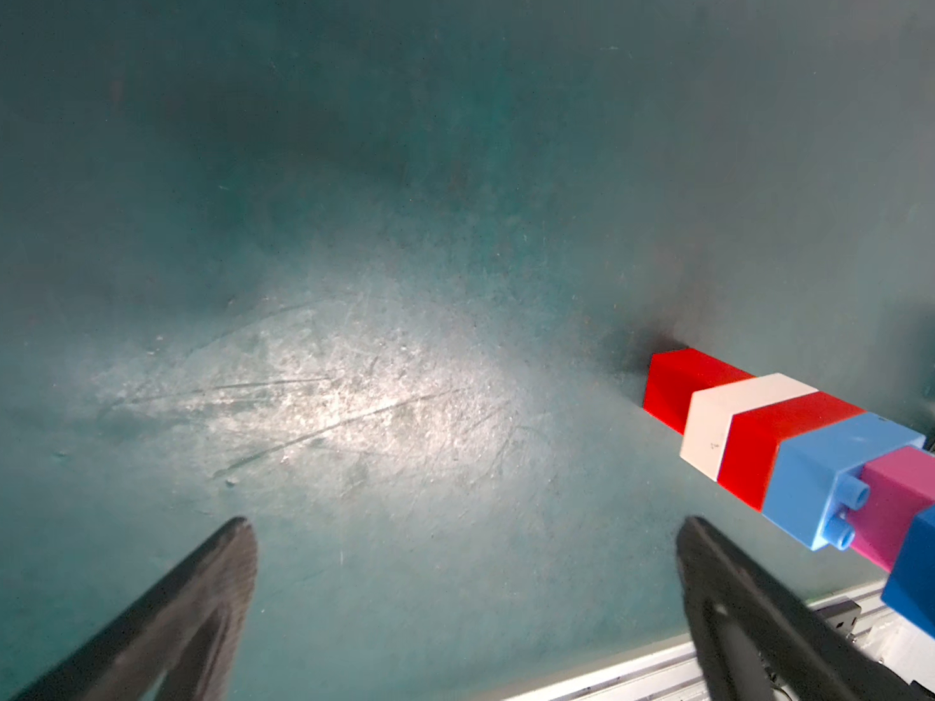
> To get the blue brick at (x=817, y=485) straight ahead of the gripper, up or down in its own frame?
down
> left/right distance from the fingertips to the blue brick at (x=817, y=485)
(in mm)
right: 126
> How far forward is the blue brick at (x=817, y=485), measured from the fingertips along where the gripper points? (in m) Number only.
0.048
